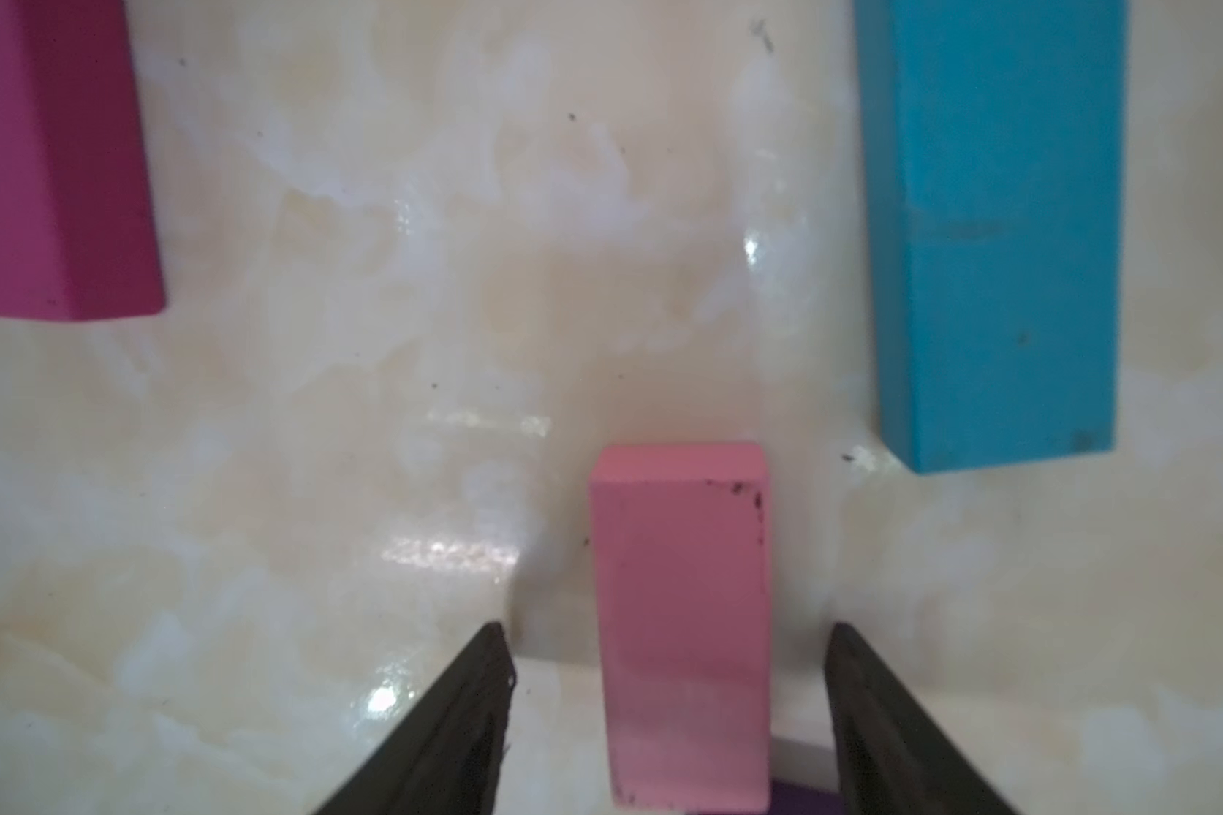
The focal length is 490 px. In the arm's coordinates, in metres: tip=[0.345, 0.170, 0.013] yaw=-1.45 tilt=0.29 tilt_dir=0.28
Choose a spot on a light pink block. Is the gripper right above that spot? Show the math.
Light pink block: pixel (684, 627)
Spot straight below the gripper: (678, 664)
Error right in the picture ≈ 0.001 m
Error up in the picture ≈ 0.019 m
Picture right, in the arm's axes = (cos(yaw), sin(yaw)) = (cos(-1.45), sin(-1.45)) = (0.121, -0.993)
Picture up, in the arm's axes = (-sin(yaw), cos(yaw)) = (0.993, 0.121)
Move = error right · picture right + error up · picture up = 0.001 · (0.121, -0.993) + 0.019 · (0.993, 0.121) = (0.019, 0.001) m
Target = tip + move = (0.345, 0.170) + (0.019, 0.001) = (0.364, 0.171) m
Distance to move = √(0.019² + 0.001²) = 0.019 m
Lined up (within 0.02 m)? 0.019 < 0.02, so yes
